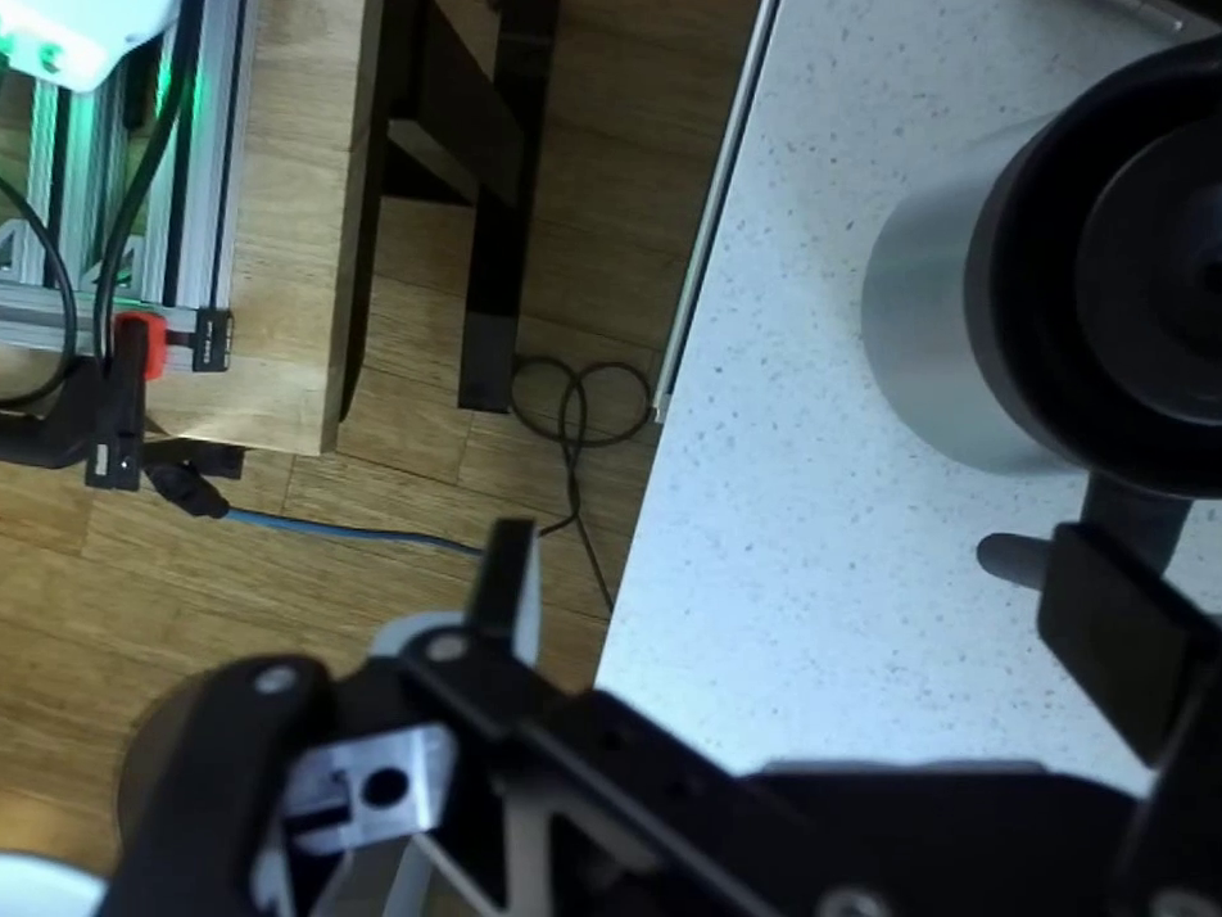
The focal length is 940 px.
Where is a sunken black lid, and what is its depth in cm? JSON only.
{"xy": [1200, 283], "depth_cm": 26.8}
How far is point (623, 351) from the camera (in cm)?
137.8
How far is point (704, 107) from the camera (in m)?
1.333
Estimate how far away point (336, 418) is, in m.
0.624
